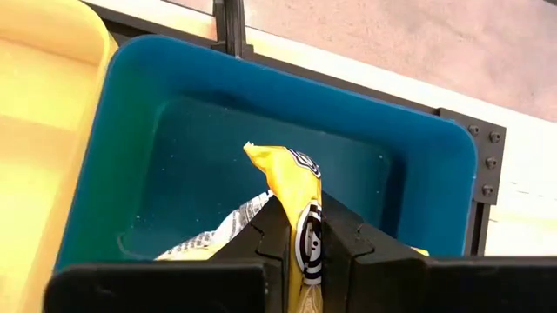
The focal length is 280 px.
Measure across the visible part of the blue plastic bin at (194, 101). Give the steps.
Physical size: about 18.8 cm
Opposite edges: (87, 152), (471, 140)
Apparent size = sqrt((471 - 87)^2 + (152 - 140)^2) = 384 px
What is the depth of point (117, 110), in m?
0.129
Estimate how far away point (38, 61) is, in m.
0.167
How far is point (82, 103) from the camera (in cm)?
17.2
